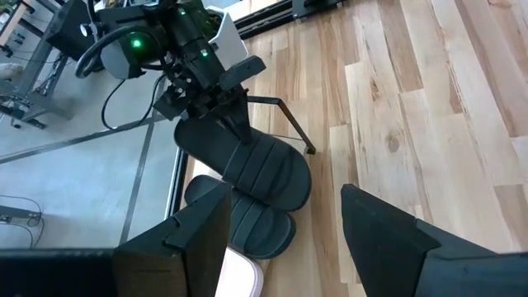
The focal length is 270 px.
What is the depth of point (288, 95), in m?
0.630
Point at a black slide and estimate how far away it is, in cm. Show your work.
Location: (262, 166)
Edge pixels: (177, 124), (310, 190)
Size in pixels = √((310 − 177)² + (190 − 124)²) = 148 px
True size ≈ 21.9 cm
Depth = focal length × true size ÷ size in pixels = 270 × 21.9 ÷ 148 = 40.0 cm
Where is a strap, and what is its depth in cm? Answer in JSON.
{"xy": [252, 217], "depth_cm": 42.9}
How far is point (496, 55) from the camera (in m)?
0.453
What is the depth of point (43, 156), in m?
3.022
